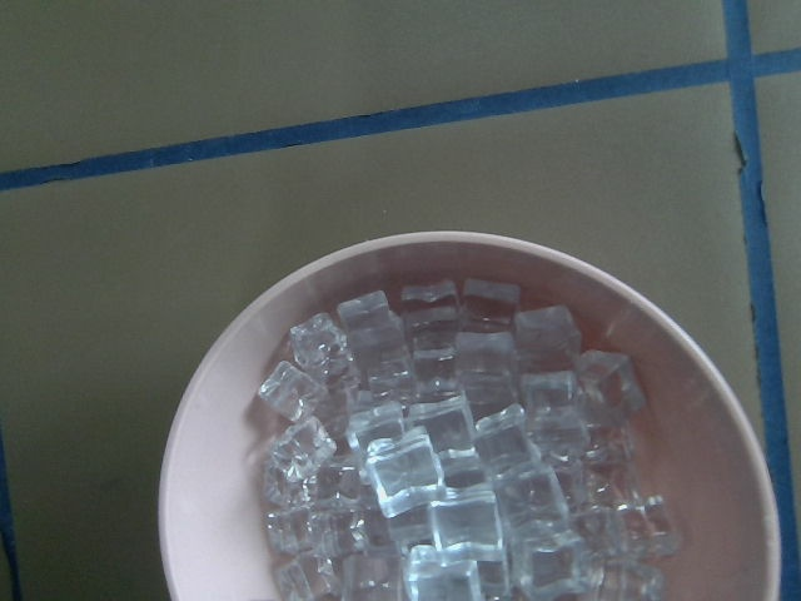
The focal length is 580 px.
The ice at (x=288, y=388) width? Roughly 2.3 centimeters
